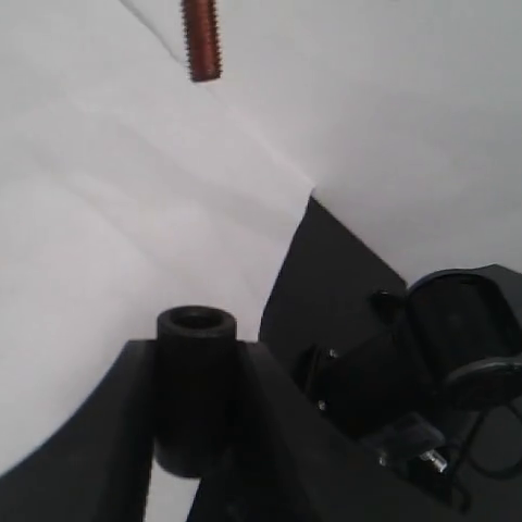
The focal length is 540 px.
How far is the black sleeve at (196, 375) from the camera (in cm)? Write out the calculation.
Real size ≈ 3.4 cm
Edges: (196, 306), (196, 477)
Apparent size = 477 − 306 = 171 px
Depth = focal length × real size / apparent size = 540 × 3.4 / 171 = 10.7 cm
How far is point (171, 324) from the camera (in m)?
0.107
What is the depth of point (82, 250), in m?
0.418
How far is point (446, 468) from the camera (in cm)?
44.8
